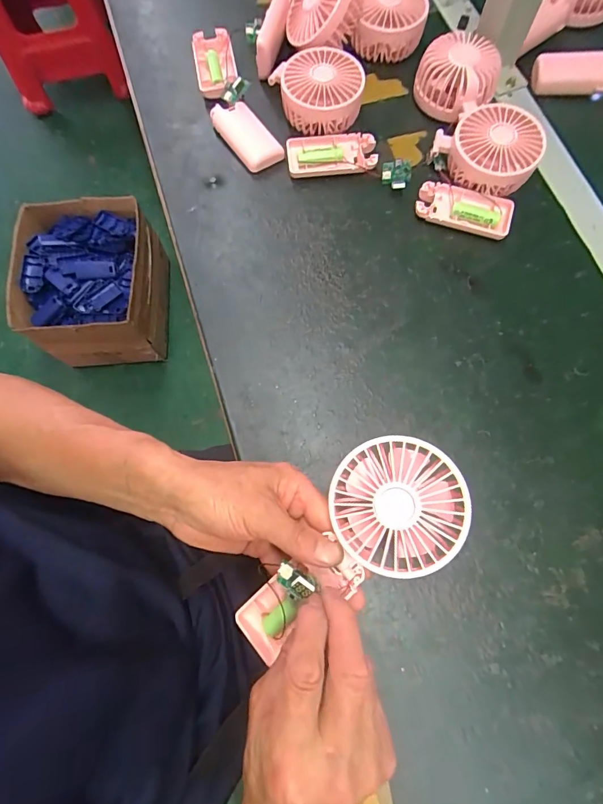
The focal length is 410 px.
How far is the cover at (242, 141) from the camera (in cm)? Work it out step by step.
Opposite edges: (217, 104), (270, 167)
Real size ≈ 8.9 cm
Apparent size = √((270 - 217)² + (167 - 104)²) = 82 px
Distance = focal length · real size / apparent size = 410 · 8.9 / 82 = 44.5 cm
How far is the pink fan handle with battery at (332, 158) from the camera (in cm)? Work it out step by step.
Opposite edges: (287, 162), (377, 154)
Real size ≈ 9.7 cm
Apparent size = √((377 - 287)² + (162 - 154)²) = 90 px
Distance = focal length · real size / apparent size = 410 · 9.7 / 90 = 44.2 cm
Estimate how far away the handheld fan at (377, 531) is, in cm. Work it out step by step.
Opposite edges: (236, 615), (466, 482)
Real size ≈ 17.4 cm
Apparent size = √((466 - 236)² + (615 - 482)²) = 266 px
Distance = focal length · real size / apparent size = 410 · 17.4 / 266 = 26.8 cm
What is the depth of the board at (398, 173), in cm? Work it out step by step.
Opposite edges: (380, 174), (411, 174)
Real size ≈ 3.2 cm
Apparent size = 411 - 380 = 31 px
Distance = focal length · real size / apparent size = 410 · 3.2 / 31 = 42.3 cm
